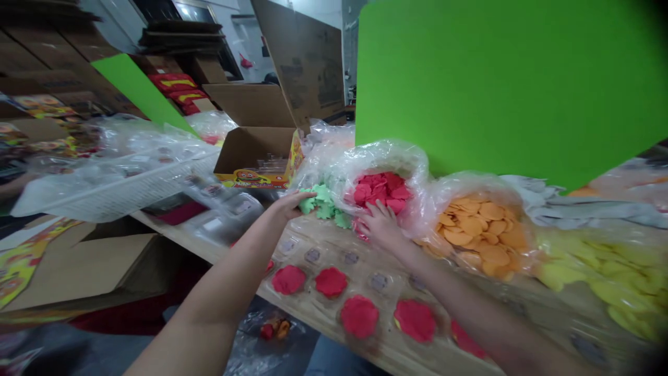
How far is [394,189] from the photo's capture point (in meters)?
0.55

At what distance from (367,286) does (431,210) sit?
0.917ft

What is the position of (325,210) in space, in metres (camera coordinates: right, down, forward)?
(-0.040, 0.102, 0.543)

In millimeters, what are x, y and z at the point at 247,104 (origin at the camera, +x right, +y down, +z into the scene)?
(-235, -285, 427)

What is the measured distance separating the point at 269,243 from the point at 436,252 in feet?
1.34

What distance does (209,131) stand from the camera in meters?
1.18

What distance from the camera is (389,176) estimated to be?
560mm

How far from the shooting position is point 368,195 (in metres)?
0.51

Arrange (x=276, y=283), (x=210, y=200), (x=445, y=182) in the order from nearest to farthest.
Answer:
(x=276, y=283), (x=445, y=182), (x=210, y=200)

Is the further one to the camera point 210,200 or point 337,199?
point 210,200

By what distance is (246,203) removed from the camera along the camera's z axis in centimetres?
50.1

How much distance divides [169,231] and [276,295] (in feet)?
1.56

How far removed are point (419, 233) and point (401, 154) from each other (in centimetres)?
28.3

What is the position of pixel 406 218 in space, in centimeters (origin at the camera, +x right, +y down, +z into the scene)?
(18.8, 11.3, 44.7)

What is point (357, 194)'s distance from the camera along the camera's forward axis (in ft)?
1.68

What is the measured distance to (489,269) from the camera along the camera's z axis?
0.37 metres

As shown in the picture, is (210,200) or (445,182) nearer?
(445,182)

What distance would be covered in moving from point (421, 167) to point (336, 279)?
0.41 metres

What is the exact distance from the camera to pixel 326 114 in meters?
1.10

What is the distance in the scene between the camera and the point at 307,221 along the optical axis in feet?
1.63

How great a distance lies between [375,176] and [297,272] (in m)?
0.42

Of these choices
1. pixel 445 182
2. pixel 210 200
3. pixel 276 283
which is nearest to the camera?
pixel 276 283
